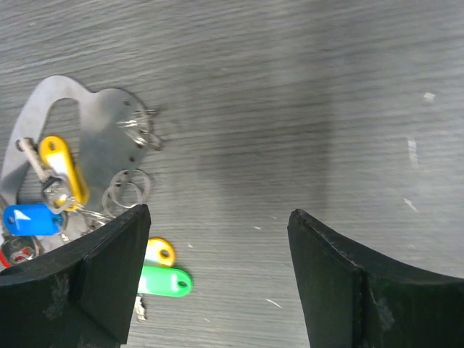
To approach the green tag near (164, 282) from the side away from the yellow-headed key near (55, 156), do I come in from the left or right, in the camera view?
1: right
2: left
1: right
Were this image turned on its side counterclockwise, would the yellow-headed key near (55, 156) be shown above or below the green tag near (164, 282)?
1: below
2: above
1: below
